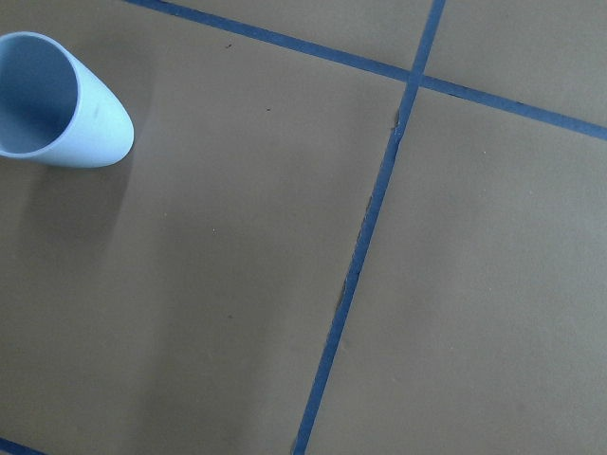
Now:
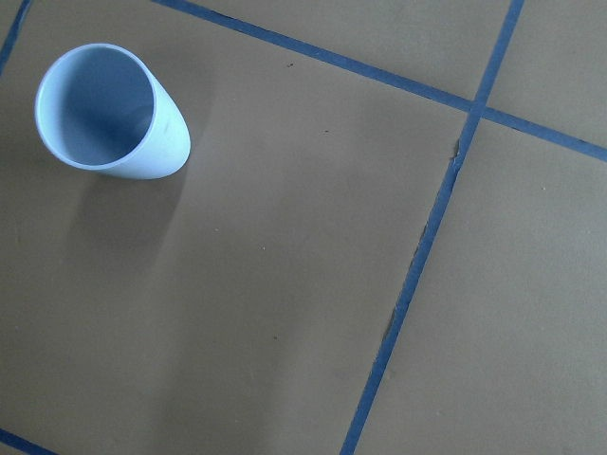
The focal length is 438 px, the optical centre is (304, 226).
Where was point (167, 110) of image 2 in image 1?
[96, 94]
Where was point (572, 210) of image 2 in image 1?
[513, 172]
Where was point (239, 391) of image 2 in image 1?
[198, 371]
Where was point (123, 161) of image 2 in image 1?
[52, 147]
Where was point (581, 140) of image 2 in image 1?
[519, 103]
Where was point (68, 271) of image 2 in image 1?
[22, 265]
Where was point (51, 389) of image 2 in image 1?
[13, 382]
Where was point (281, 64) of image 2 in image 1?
[219, 46]
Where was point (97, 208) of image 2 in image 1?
[46, 200]
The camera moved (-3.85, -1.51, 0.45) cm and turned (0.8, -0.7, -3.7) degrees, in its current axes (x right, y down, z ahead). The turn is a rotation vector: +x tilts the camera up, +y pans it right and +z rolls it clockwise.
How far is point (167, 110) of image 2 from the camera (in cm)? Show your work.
Match in image 1: (96, 94)
Lens distortion: small
With the camera's turn undone = (96, 94) rotated by (-0.8, 0.7, 3.7) degrees = (112, 89)
Parallax in x = 112 - 167 = -55 px
Pixels from centre = 112 - 304 = -192 px
Depth = (focal length * move right - pixels from centre * move ahead) / parallax = (438 * (-3.85) - (-192) * 0.45) / (-55) = (-1686.3 - (-86.4)) / (-55) = -1599.9 / (-55) = 29.1 cm
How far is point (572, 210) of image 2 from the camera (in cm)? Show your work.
Match in image 1: (513, 172)
Lens distortion: small
With the camera's turn undone = (513, 172) rotated by (-0.8, 0.7, 3.7) degrees = (522, 192)
Parallax in x = 522 - 572 = -50 px
Pixels from centre = 522 - 304 = 218 px
Depth = (focal length * move right - pixels from centre * move ahead) / parallax = (438 * (-3.85) - 218 * 0.45) / (-50) = (-1686.3 - 98.1) / (-50) = -1784.4 / (-50) = 35.7 cm
